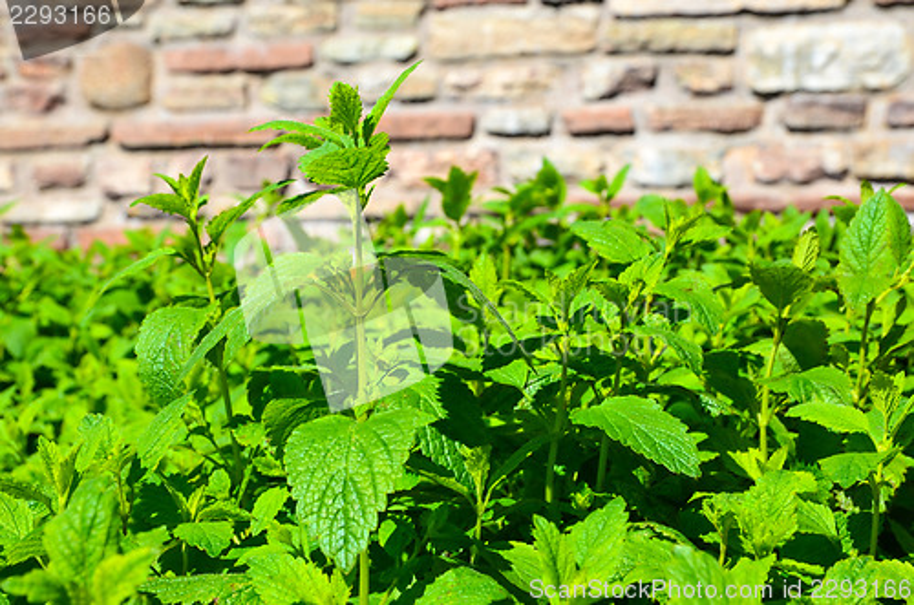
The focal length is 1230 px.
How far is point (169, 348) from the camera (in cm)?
76.4
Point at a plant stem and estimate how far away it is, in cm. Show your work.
Location: (558, 424)
Opposite edges: (549, 503), (567, 337)
Span in pixels = sqrt((567 - 549)^2 + (503 - 337)^2) = 167 px
Actual span: about 10.2 cm
Depth = focal length * actual span / span in pixels = 1230 * 10.2 / 167 = 75.1 cm
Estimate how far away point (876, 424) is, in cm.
75.5
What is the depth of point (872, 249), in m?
0.800
